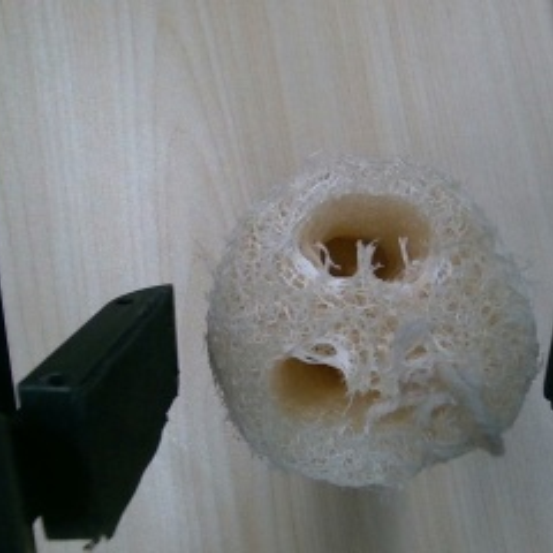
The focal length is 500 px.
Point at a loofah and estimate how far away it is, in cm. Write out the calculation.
Pixel: (372, 323)
Endpoints: (212, 370), (520, 274)
Apparent span = sqrt((520 - 212)^2 + (370 - 274)^2) = 323 px
True span: about 5.9 cm
Distance = focal length * true span / apparent span = 500 * 5.9 / 323 = 9.1 cm
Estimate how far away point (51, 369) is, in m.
0.067
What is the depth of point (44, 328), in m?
0.169
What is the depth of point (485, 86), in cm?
17.6
